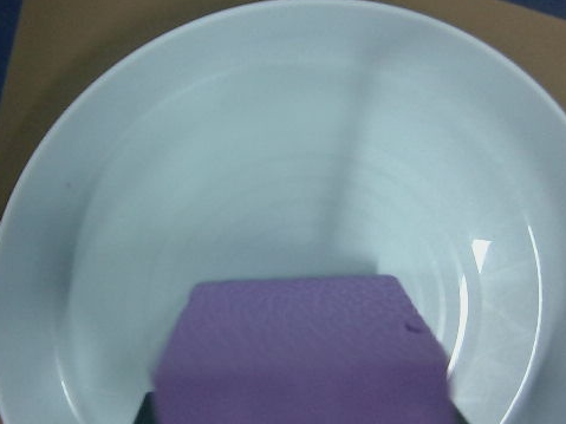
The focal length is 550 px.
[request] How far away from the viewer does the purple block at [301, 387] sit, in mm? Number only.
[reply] 123
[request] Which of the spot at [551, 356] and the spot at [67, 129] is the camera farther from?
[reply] spot at [551, 356]
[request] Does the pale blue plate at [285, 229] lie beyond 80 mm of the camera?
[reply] Yes.
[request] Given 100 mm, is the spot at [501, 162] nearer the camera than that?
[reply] No.
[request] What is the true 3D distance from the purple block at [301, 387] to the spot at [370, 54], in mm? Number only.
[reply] 101
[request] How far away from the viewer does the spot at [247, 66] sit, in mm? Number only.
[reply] 168
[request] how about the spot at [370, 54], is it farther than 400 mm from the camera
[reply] No.
